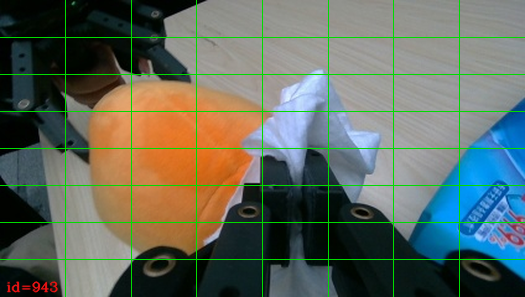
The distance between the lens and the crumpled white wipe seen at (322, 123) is 4 inches.
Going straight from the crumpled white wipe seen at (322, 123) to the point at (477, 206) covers 3 inches.
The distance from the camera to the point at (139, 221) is 4 inches.
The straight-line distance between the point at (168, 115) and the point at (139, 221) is 2 inches.
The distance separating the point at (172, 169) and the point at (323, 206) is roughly 3 inches.
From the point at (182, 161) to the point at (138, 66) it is 4 inches.
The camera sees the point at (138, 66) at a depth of 8 inches.
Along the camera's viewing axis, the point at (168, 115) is 5 inches out.
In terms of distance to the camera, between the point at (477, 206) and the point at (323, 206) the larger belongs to the point at (477, 206).
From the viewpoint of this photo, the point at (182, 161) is 5 inches away.
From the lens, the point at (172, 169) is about 5 inches away.
